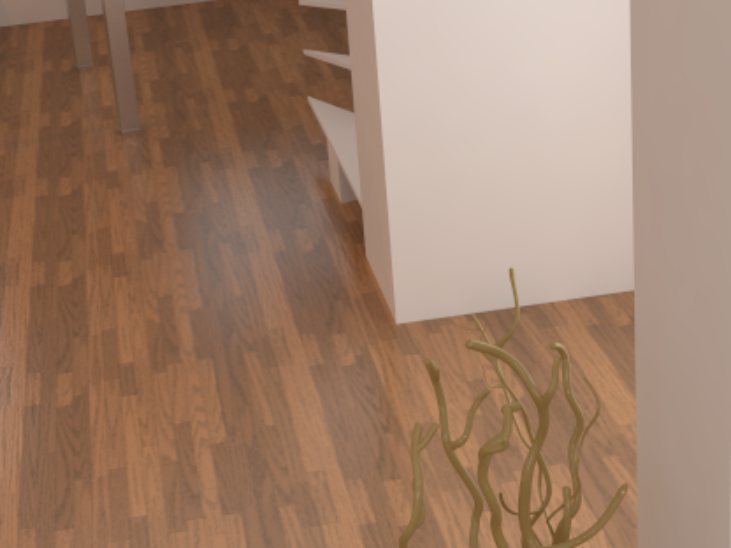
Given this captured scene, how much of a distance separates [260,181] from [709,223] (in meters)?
3.88

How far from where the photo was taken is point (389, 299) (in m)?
4.69

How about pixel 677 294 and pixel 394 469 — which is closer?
pixel 677 294

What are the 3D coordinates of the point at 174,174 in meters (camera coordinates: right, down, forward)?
(-0.72, -0.37, 5.85)

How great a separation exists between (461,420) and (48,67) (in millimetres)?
3840

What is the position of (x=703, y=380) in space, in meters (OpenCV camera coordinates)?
(0.43, 0.13, 2.04)

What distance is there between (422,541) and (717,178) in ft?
6.30

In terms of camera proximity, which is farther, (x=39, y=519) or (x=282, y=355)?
(x=282, y=355)

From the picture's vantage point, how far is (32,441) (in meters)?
4.14

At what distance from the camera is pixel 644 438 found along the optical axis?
2336mm

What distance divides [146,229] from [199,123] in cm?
107

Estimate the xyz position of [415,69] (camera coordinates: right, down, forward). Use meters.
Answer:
(0.14, -0.57, 4.30)

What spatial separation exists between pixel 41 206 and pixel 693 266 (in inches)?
157

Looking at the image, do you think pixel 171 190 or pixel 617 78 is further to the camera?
pixel 171 190

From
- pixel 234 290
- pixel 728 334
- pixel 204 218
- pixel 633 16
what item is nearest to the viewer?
pixel 728 334

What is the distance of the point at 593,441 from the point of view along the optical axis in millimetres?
3966

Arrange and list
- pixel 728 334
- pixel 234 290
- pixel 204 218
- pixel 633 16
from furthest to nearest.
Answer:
1. pixel 204 218
2. pixel 234 290
3. pixel 633 16
4. pixel 728 334

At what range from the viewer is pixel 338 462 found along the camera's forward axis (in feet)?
13.0

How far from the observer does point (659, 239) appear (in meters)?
2.12

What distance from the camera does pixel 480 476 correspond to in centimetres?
205

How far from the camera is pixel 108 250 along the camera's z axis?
5251mm

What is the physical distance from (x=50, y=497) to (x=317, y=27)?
4060 millimetres

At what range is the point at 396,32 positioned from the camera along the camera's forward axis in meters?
4.24
